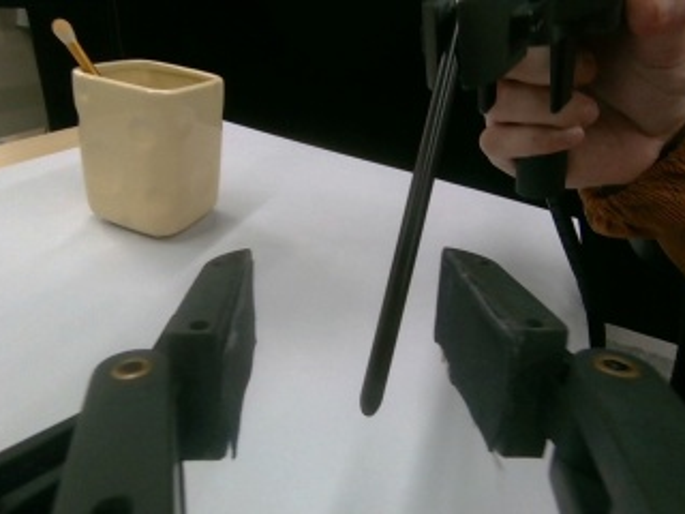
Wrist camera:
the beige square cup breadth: 4 in
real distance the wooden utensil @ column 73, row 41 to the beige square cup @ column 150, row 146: 3 in
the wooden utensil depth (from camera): 12 in
